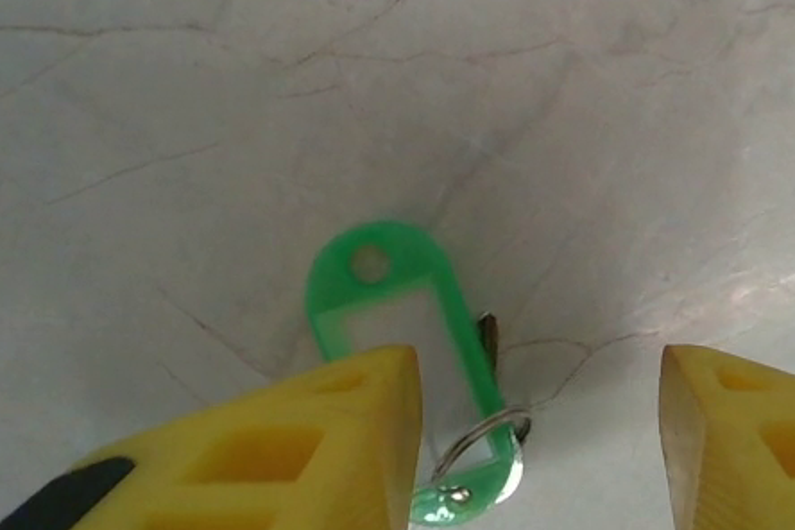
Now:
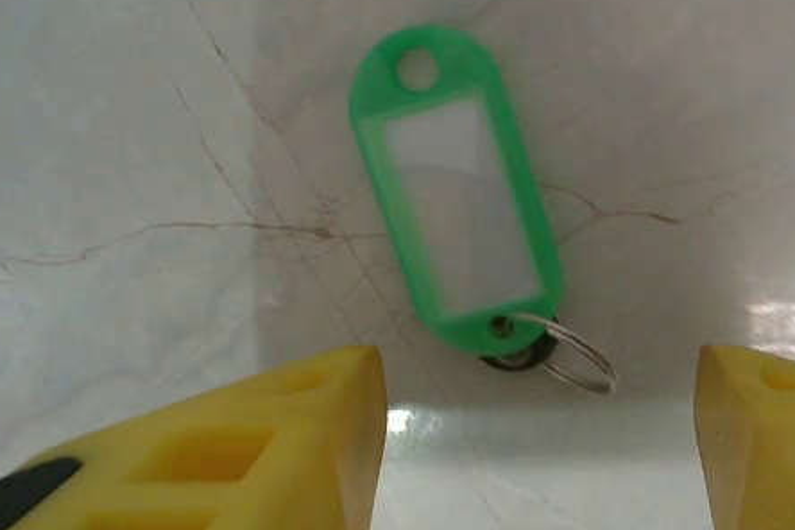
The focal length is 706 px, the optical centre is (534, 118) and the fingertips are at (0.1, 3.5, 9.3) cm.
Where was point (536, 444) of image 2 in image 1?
out of view
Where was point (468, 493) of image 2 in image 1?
out of view
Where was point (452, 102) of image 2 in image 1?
[407, 291]
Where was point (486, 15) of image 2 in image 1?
[441, 213]
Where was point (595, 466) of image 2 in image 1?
out of view
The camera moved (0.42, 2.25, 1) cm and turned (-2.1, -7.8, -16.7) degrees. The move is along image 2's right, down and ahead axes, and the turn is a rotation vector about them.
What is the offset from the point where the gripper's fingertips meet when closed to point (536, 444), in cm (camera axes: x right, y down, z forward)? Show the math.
Same point in image 1: out of view, so can't triangulate
Depth by eye ~ 10.8 cm
Right of the camera = (x - centre x) * depth / focal length = (536 - 534) * 10.8 / 706 = 0.0 cm
Down from the camera = (y - centre y) * depth / focal length = (444 - 118) * 10.8 / 706 = 5.0 cm
Offset = (right, down, depth) - fingertips = (0.0, 5.0, 10.8) - (0.1, 3.5, 9.3) = (-0.1, 1.5, 1.5) cm
Between the fingers? no
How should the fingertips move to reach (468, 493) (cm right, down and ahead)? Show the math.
Same point in image 1: out of view, so can't triangulate
Depth by eye ~ 10.9 cm
Right of the camera = (x - centre x) * depth / focal length = (468 - 534) * 10.9 / 706 = -1.0 cm
Down from the camera = (y - centre y) * depth / focal length = (493 - 118) * 10.9 / 706 = 5.8 cm
Offset = (right, down, depth) - fingertips = (-1.0, 5.8, 10.9) - (0.1, 3.5, 9.3) = (-1.1, 2.3, 1.6) cm
Between the fingers? no
